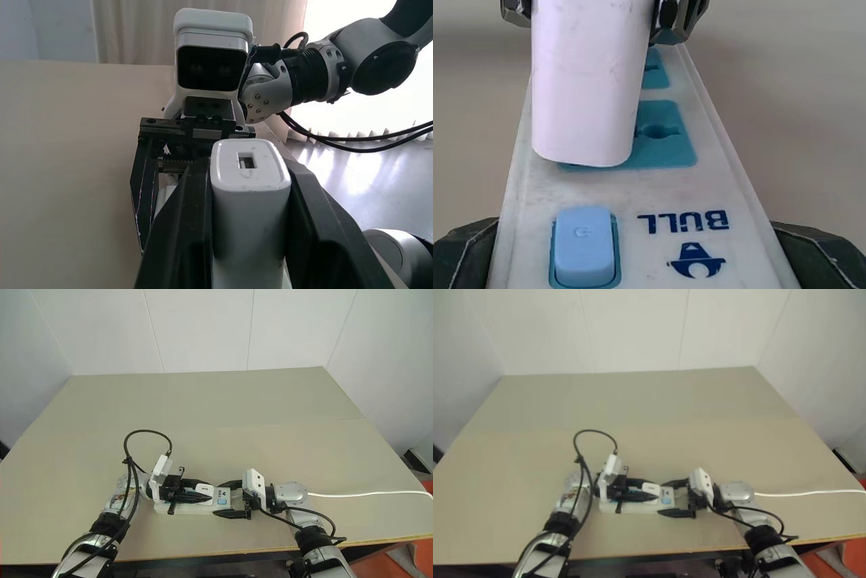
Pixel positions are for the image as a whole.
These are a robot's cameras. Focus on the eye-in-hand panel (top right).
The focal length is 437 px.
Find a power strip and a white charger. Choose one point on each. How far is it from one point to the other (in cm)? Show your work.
Power strip: at (690, 258), depth ≈ 7.7 cm
White charger: at (584, 49), depth ≈ 7.9 cm
Difference in the image plane ≈ 4.2 cm
Depth difference = 7.9 − 7.7 = 0.2 cm
Total distance = √(difference in the image plane² + depth difference²) = √(4.2² + 0.2²) = 4.2 cm
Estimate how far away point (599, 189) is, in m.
0.093
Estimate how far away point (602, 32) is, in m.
0.078
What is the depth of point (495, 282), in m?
0.074
